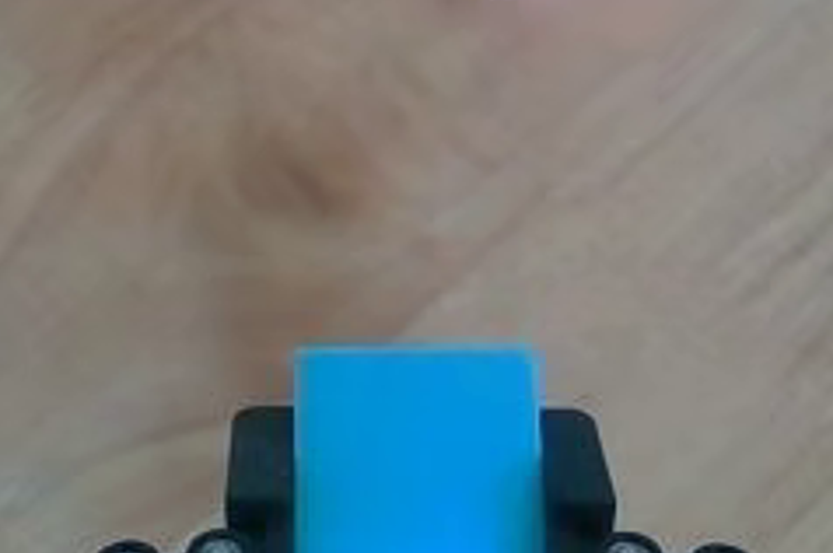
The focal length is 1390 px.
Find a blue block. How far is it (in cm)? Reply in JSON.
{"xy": [418, 435], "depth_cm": 15.8}
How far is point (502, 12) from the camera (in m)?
0.28
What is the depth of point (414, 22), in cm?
27.4
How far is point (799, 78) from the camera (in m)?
0.27
